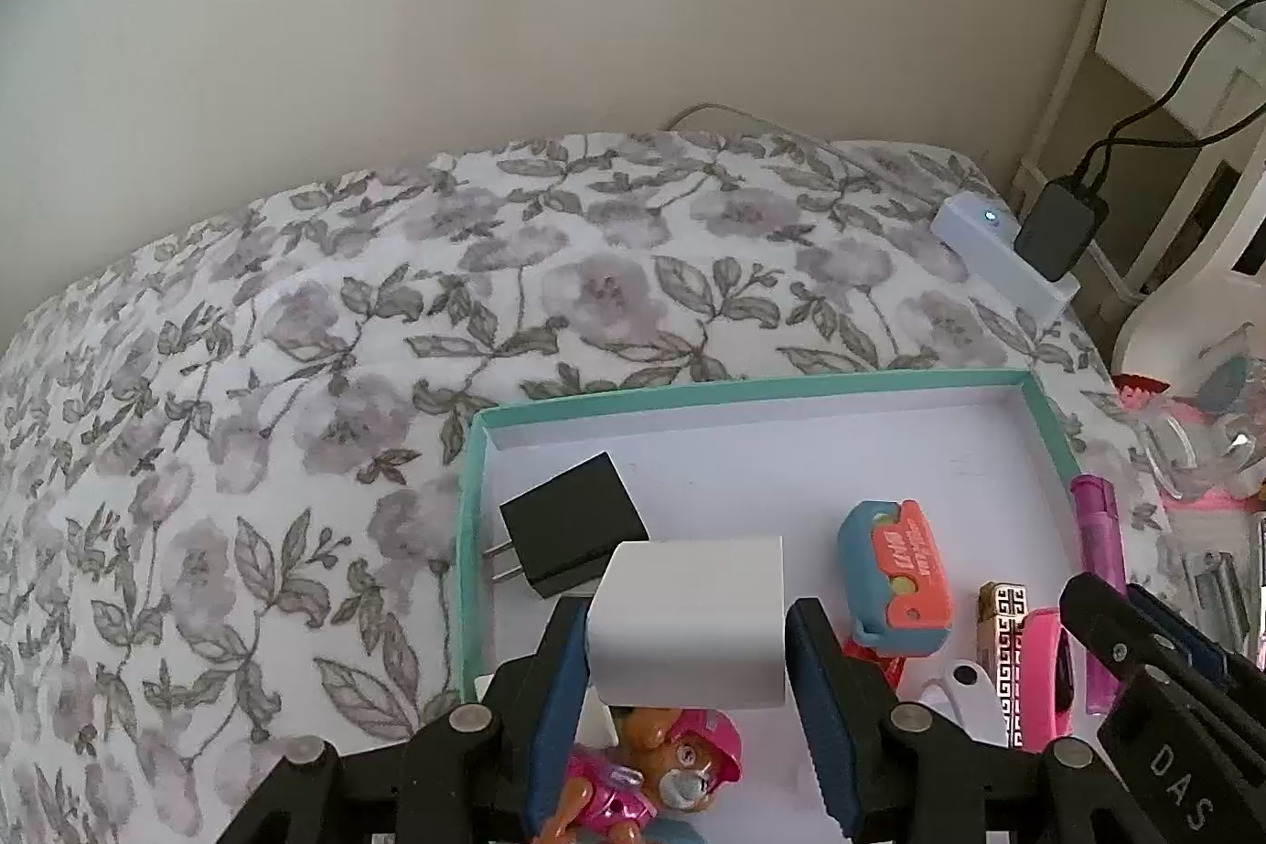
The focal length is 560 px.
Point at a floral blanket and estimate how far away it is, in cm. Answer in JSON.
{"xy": [206, 482], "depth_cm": 25.0}
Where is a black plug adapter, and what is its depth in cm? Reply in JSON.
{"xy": [1064, 219], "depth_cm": 27.4}
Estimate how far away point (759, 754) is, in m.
0.202
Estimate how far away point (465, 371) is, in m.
0.277
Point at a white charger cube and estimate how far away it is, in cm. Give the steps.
Pixel: (683, 618)
Endpoints: (588, 629), (783, 622)
Apparent size = √((783 − 588)² + (629 − 622)²) = 195 px
Actual size ≈ 3.8 cm
Distance from the camera = focal length × actual size / apparent size = 560 × 3.8 / 195 = 10.9 cm
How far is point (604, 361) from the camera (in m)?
0.293
